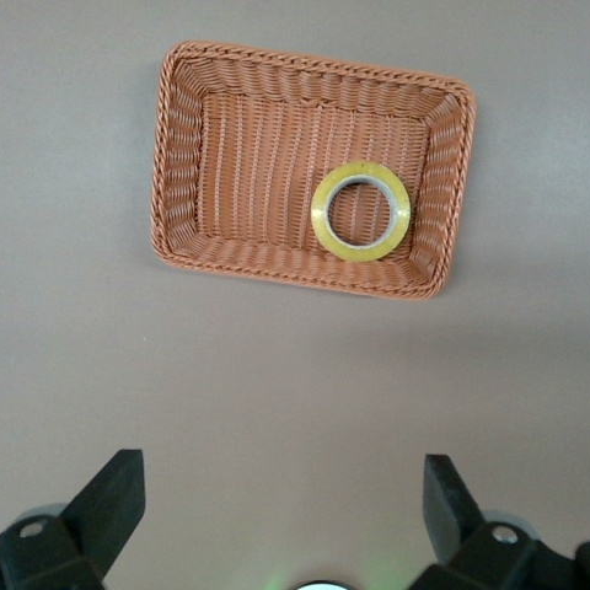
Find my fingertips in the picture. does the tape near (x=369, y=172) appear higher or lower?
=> Higher.
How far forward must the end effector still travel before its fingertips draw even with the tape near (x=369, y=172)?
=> 393 millimetres.
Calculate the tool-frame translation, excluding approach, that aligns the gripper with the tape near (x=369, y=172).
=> 71 millimetres right, then 173 millimetres up.
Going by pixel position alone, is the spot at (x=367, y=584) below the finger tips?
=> Yes.
